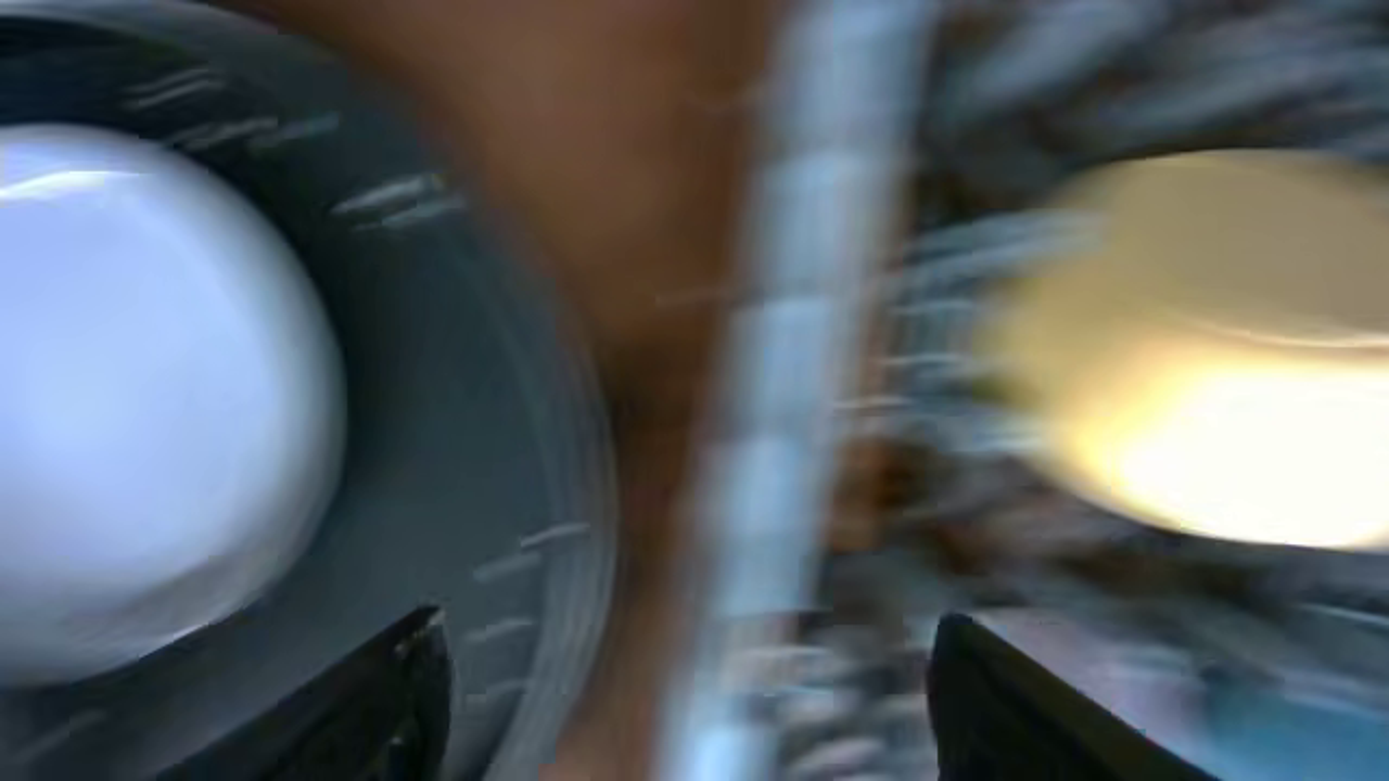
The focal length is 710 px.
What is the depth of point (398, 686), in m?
0.078
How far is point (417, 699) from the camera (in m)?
0.084
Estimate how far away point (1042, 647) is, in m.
0.228
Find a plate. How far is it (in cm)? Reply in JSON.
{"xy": [150, 402], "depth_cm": 27.2}
